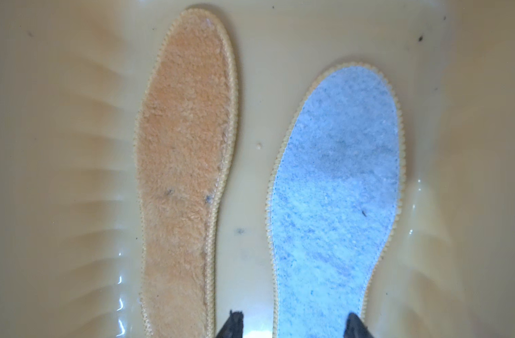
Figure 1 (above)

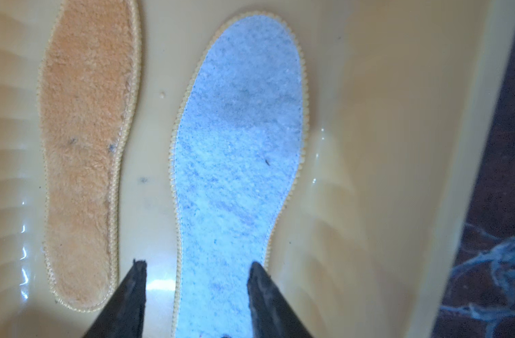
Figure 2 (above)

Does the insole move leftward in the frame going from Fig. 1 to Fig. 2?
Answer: yes
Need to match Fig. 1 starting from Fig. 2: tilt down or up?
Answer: up
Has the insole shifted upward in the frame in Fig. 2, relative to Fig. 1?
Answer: yes
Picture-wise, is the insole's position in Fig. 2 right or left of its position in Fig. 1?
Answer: left
